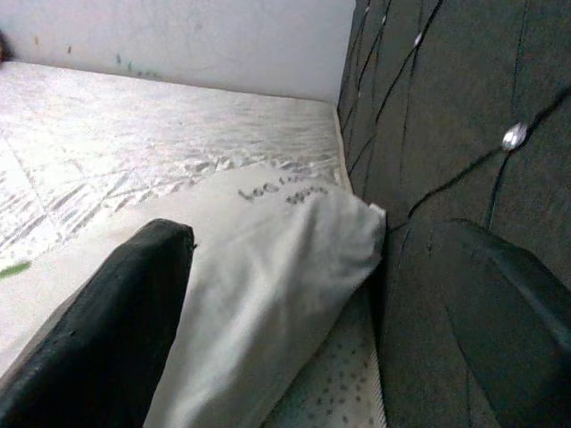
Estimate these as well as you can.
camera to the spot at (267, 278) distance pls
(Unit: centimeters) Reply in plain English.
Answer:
The z-distance from the camera to the spot at (267, 278) is 34.8 cm.
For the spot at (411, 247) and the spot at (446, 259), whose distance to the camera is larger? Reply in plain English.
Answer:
Ranking the spot at (411, 247) and the spot at (446, 259) by depth, the farther comes out as the spot at (411, 247).
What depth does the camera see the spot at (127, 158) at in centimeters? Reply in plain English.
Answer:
The estimated depth of the spot at (127, 158) from the camera is 83.4 cm.
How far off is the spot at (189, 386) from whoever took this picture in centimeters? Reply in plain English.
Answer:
From the lens, the spot at (189, 386) is about 26.9 cm away.
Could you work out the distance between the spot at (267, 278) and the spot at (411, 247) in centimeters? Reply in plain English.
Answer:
Taking depth into account, the spot at (267, 278) and the spot at (411, 247) are 16.5 cm apart.
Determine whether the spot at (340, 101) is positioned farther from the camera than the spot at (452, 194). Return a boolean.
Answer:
True
